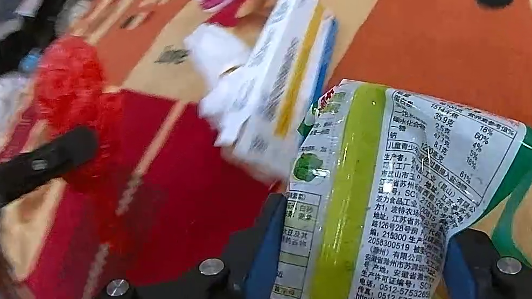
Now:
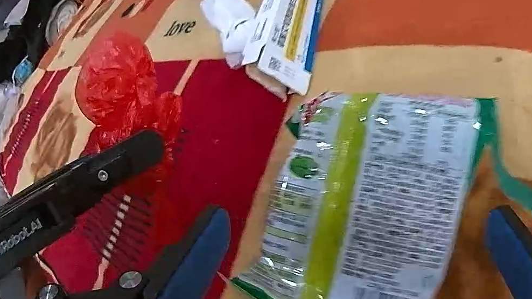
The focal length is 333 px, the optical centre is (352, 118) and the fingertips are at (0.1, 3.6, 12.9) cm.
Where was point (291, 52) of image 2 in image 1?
[283, 124]
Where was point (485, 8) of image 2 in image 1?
out of view
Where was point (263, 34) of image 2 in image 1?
[248, 101]
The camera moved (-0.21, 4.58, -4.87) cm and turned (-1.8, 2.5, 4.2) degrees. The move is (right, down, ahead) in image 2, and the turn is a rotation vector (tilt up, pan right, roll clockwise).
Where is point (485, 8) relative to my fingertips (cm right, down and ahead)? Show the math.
Match in image 1: out of view, so can't triangulate
Depth ≈ 21.3 cm
Right of the camera ≈ 9.5 cm
Down from the camera ≈ -7.8 cm
Offset = (right, down, depth) - fingertips = (9.5, -7.8, 21.3) - (0.1, 3.6, 12.9) = (9.4, -11.4, 8.4) cm
If I closed now, would that point be between the fingertips? no
